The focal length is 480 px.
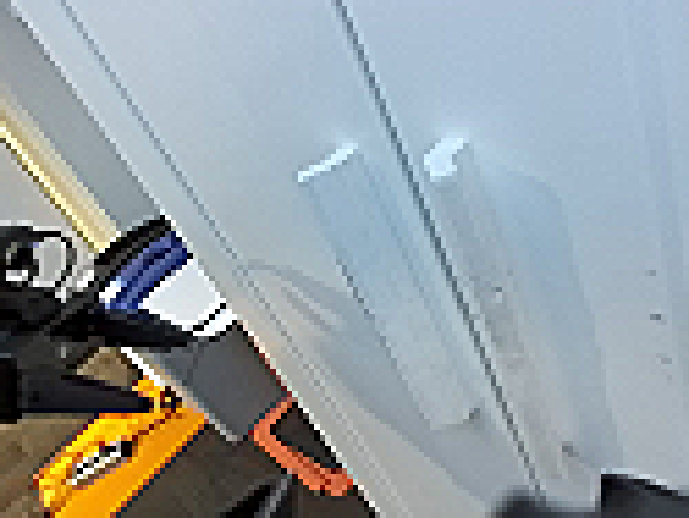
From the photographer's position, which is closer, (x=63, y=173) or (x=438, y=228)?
(x=438, y=228)

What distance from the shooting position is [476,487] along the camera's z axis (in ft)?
1.450

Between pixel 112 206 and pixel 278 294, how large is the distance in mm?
1502

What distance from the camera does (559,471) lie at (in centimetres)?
30.5

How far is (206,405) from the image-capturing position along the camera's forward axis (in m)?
1.568

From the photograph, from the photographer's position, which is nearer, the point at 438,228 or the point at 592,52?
the point at 592,52

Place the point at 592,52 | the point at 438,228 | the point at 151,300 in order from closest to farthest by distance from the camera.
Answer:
the point at 592,52
the point at 438,228
the point at 151,300

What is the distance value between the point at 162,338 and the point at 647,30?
367 mm

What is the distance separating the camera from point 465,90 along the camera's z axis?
0.185 metres

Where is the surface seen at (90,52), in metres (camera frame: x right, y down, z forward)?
(-0.210, -0.172, 0.410)

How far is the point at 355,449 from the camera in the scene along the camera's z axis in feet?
2.109

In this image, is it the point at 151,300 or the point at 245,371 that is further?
the point at 245,371

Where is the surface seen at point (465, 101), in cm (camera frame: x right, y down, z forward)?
(4.8, -6.2, 18.9)

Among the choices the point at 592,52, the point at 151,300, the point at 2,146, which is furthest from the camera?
the point at 2,146

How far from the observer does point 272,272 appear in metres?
0.452

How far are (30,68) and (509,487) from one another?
1.824 m

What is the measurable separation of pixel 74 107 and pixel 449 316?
174.4cm

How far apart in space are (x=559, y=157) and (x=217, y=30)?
20.3 centimetres

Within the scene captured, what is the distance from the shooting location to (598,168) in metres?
0.162

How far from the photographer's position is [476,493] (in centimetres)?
45.4

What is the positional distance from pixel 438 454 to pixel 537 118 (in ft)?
1.234

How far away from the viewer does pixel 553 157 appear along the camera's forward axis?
173 mm

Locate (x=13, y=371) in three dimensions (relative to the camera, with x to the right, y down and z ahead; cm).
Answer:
(-21.1, 7.2, 31.5)
